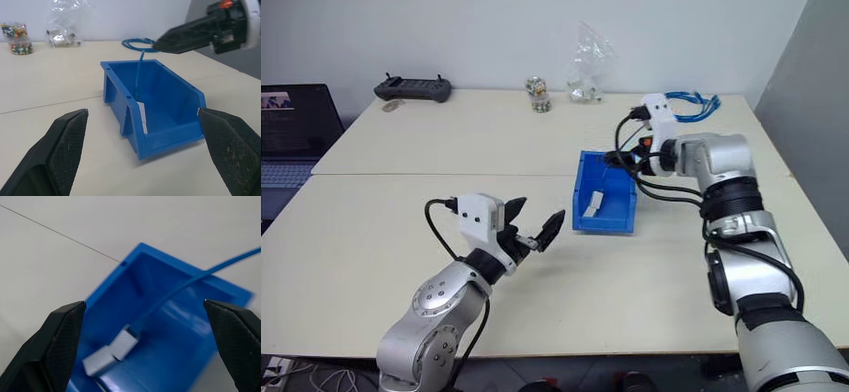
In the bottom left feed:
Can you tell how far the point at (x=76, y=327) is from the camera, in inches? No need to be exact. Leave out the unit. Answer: 3
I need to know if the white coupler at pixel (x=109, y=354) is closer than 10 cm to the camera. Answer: No
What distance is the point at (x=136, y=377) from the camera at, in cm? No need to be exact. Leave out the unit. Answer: 20
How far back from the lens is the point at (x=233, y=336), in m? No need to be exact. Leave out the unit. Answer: 0.08
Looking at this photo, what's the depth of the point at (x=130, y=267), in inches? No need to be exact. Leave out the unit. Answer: 8
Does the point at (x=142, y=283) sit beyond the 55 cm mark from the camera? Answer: No
